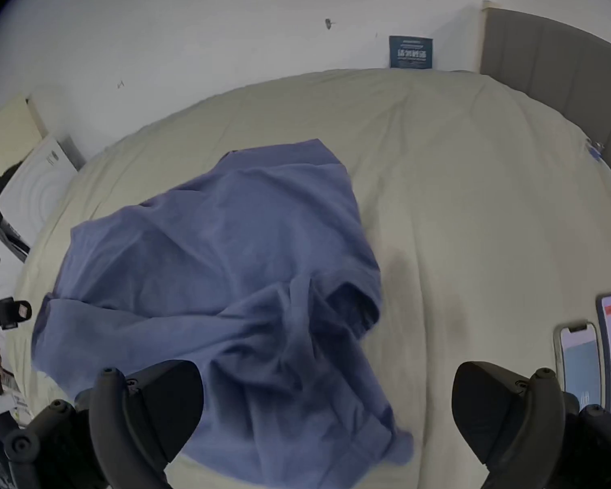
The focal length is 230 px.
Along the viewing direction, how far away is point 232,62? 27.9 inches
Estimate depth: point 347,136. 12.2 inches
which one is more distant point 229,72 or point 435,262 point 229,72
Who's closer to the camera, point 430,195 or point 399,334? point 399,334
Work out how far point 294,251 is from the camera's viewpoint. 8.8 inches
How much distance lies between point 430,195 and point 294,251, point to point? 6.1 inches
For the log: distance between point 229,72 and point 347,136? 30.9 inches
